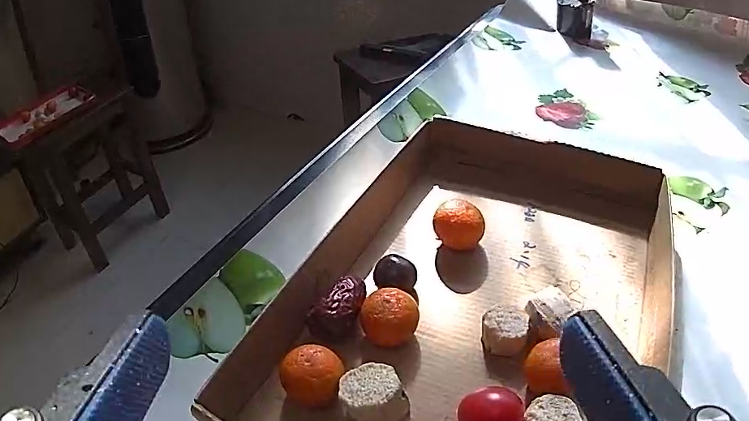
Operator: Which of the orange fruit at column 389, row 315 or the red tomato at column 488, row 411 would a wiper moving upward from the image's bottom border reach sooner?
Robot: the red tomato
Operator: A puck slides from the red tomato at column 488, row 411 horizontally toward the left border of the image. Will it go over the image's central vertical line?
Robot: yes
